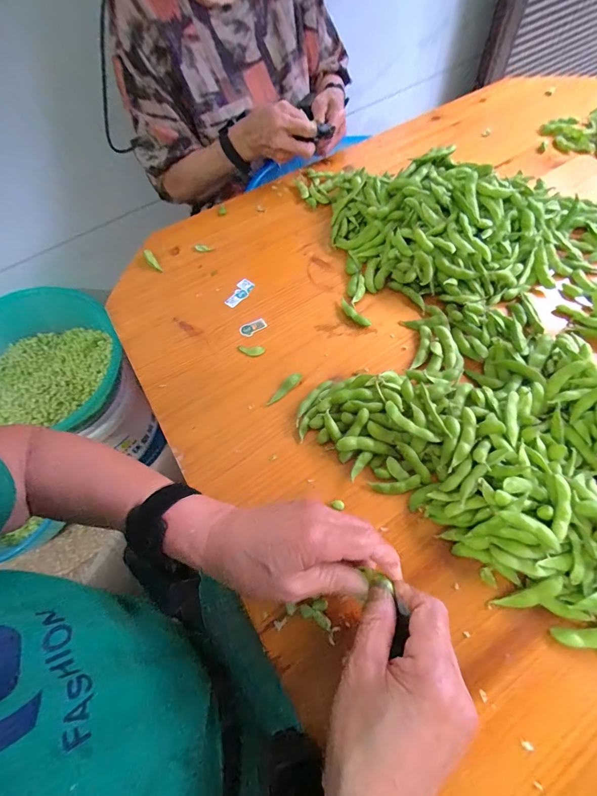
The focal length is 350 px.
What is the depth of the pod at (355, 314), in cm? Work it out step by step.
Opposite edges: (341, 299), (369, 326)
Real span ~ 4.9 cm
Span in the image = sqrt((369 - 341)**2 + (326 - 299)**2) = 39 px
Distance = focal length * real span / span in the image = 350 * 4.9 / 39 = 44.0 cm
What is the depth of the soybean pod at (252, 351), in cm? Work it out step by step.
Opposite edges: (237, 350), (264, 350)
Real span ~ 3.3 cm
Span in the image = 264 - 237 = 27 px
Distance = focal length * real span / span in the image = 350 * 3.3 / 27 = 42.8 cm
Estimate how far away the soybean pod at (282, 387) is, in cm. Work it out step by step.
Opposite edges: (266, 403), (300, 374)
Real span ~ 5.1 cm
Span in the image = sqrt((300 - 266)**2 + (403 - 374)**2) = 45 px
Distance = focal length * real span / span in the image = 350 * 5.1 / 45 = 39.7 cm
